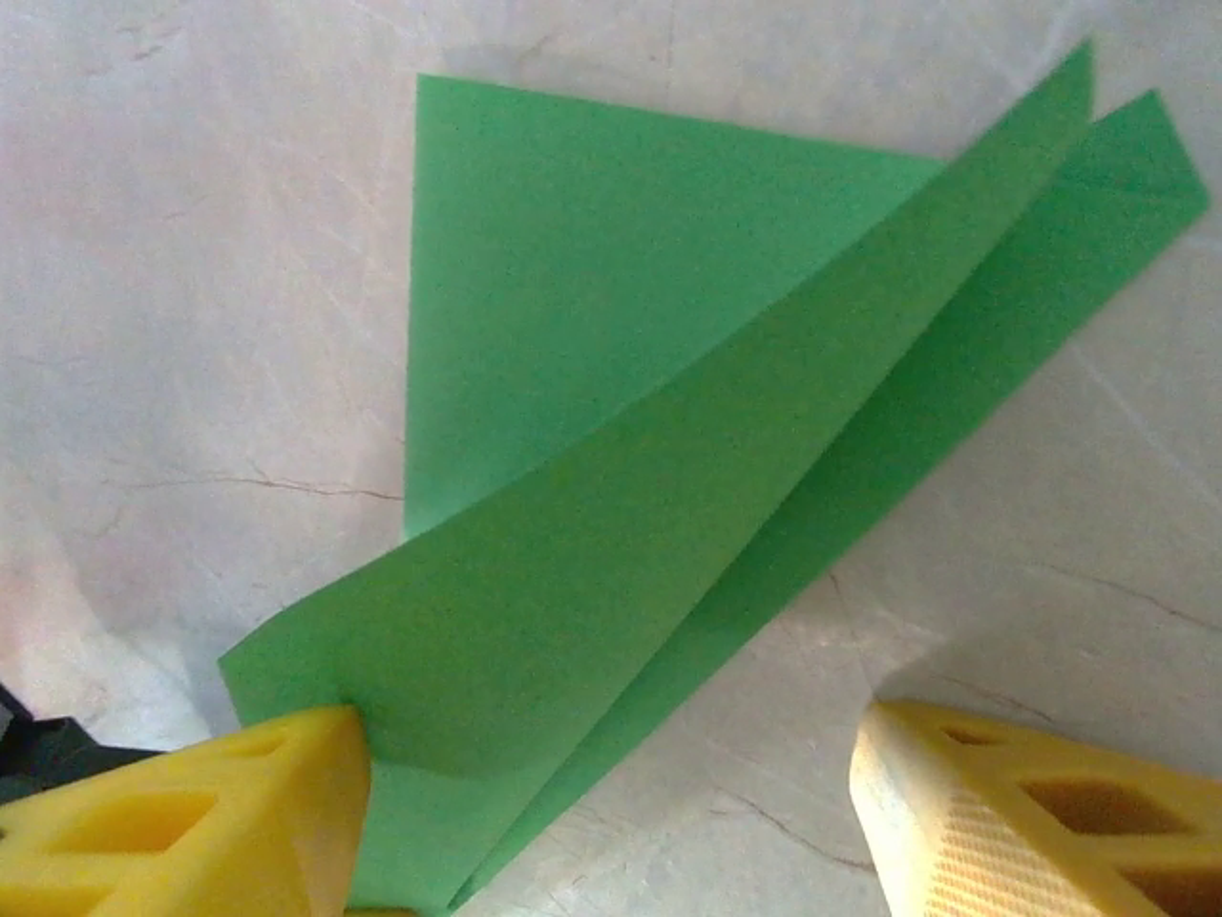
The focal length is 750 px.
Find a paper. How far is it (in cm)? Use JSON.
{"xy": [663, 304], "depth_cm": 8.7}
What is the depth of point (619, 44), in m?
0.084
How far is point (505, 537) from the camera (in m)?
0.086
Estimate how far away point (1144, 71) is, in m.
0.061
